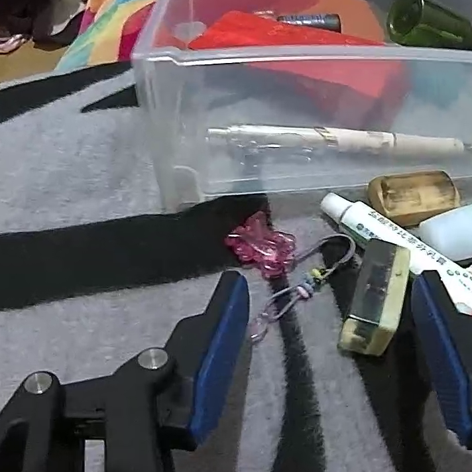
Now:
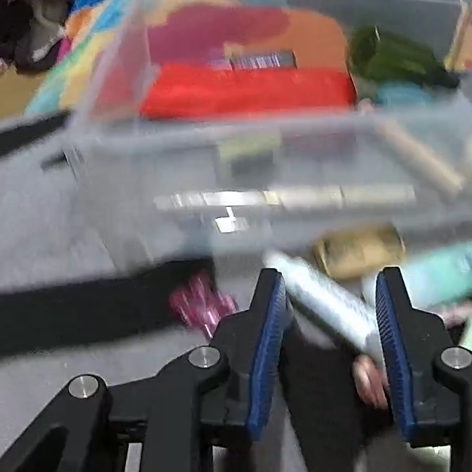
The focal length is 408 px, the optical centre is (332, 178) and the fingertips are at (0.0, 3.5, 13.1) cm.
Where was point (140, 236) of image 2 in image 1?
[193, 170]
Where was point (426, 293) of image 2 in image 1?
out of view
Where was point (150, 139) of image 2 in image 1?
[223, 61]
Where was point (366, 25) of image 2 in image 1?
out of view
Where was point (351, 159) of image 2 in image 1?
[401, 111]
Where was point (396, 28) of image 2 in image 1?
out of view
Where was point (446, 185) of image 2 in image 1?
out of view
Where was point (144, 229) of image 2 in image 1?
[199, 162]
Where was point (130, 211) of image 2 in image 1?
[186, 143]
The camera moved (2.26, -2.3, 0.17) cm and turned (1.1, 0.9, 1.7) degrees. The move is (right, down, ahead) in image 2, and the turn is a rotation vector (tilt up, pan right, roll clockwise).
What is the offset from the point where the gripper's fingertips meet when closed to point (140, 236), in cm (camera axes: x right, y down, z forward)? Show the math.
In image 1: (193, 170)
Lens distortion: too large to triangulate
Estimated depth ≈ 15.7 cm
Right of the camera ≈ -8.1 cm
Down from the camera ≈ 2.5 cm
Offset = (right, down, depth) − fingertips = (-8.1, 2.5, 15.7) − (0.0, 3.5, 13.1) = (-8.1, -1.0, 2.6) cm
If I closed now, would that point be between the fingertips? no
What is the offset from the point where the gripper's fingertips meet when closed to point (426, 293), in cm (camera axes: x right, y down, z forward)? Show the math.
In image 1: out of view, so can't triangulate
Estimated depth ≈ 16.4 cm
Right of the camera ≈ 3.9 cm
Down from the camera ≈ 4.9 cm
Offset = (right, down, depth) − fingertips = (3.9, 4.9, 16.4) − (0.0, 3.5, 13.1) = (3.9, 1.4, 3.3) cm
If I closed now, would that point be between the fingertips? no
